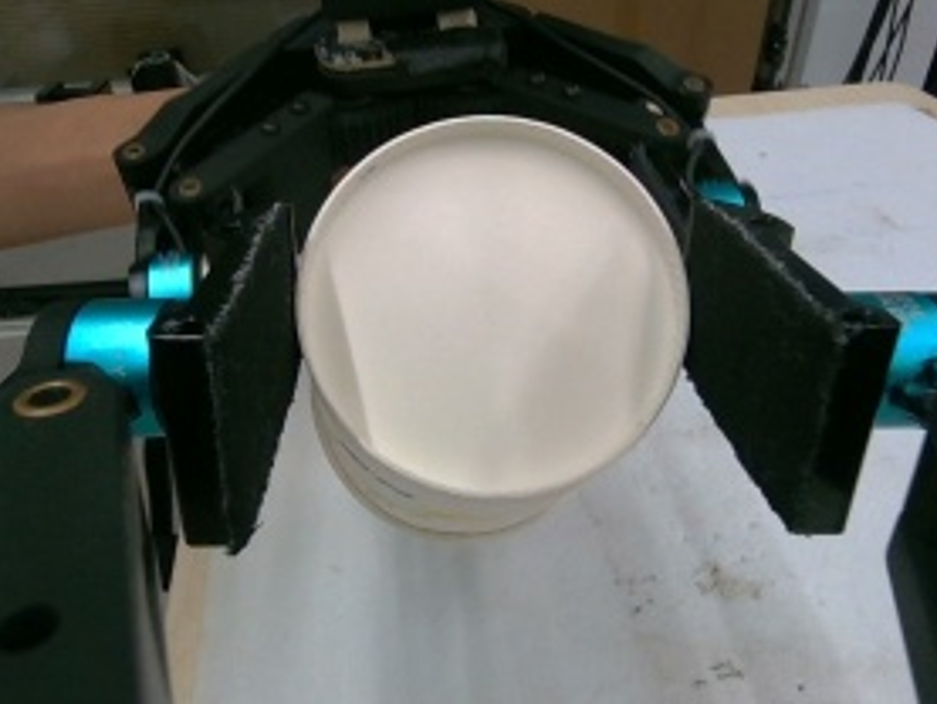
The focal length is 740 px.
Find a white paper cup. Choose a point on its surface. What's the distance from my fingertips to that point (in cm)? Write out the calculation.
Where the fingertips would meet: at (490, 340), depth: about 11.2 cm
White paper cup: at (495, 275), depth: about 10.1 cm
Ahead = object depth - fingertip depth = 10.1 - 11.2 = -1.1 cm
Right of the fingertips: about 0.0 cm
Down from the fingertips: about -0.9 cm
Straight-line distance = sqrt(ahead^2 + right^2 + down^2) = sqrt((-1.1)^2 + 0.0^2 + (-0.9)^2) = 1.4 cm
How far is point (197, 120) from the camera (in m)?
0.174
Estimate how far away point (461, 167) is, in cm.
10.4
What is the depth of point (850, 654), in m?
0.225
